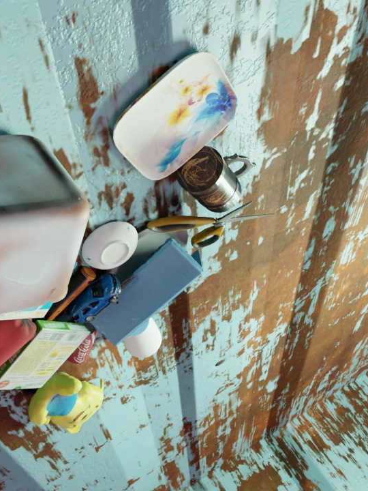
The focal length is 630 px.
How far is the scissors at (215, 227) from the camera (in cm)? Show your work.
Opposite edges: (159, 232), (271, 213)
Actual span across the view ≈ 20.0 cm
Span in the image = sqrt((271 - 159)^2 + (232 - 213)^2) = 114 px
Depth = focal length * actual span / span in the image = 630 * 20.0 / 114 = 110.5 cm
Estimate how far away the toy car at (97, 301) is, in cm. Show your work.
Opposite edges: (70, 316), (117, 279)
Actual span across the view ≈ 10.9 cm
Span in the image = sqrt((117 - 70)^2 + (316 - 279)^2) = 60 px
Depth = focal length * actual span / span in the image = 630 * 10.9 / 60 = 114.5 cm
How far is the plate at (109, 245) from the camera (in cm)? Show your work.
Opposite edges: (82, 246), (137, 246)
Actual span across the view ≈ 9.5 cm
Span in the image = 137 - 82 = 55 px
Depth = focal length * actual span / span in the image = 630 * 9.5 / 55 = 108.8 cm
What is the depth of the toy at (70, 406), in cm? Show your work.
Opposite edges: (36, 390), (94, 414)
Actual span across the view ≈ 13.7 cm
Span in the image = sqrt((94 - 36)^2 + (414 - 390)^2) = 63 px
Depth = focal length * actual span / span in the image = 630 * 13.7 / 63 = 137.0 cm
